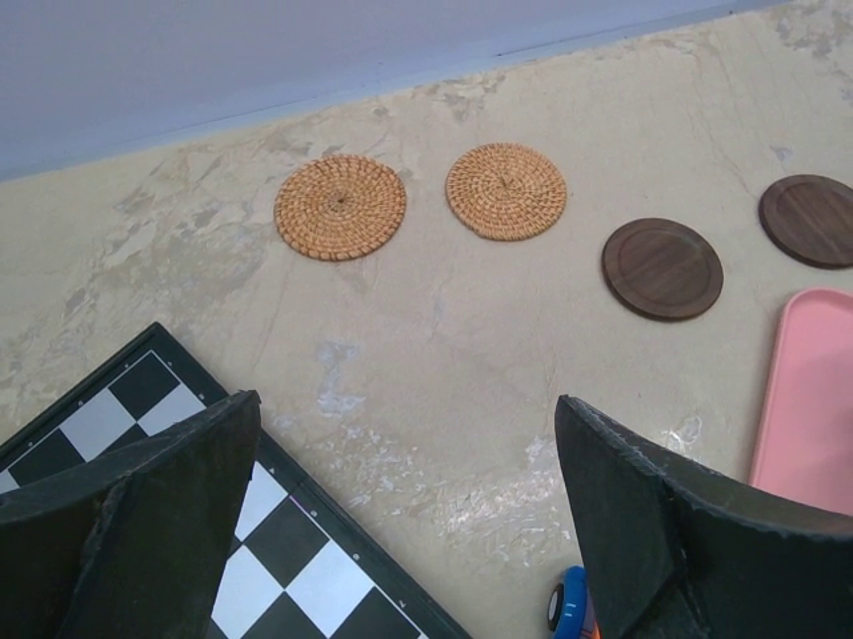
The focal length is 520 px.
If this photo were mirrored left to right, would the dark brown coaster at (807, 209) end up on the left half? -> yes
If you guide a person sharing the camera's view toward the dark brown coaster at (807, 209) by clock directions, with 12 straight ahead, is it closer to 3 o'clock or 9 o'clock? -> 3 o'clock
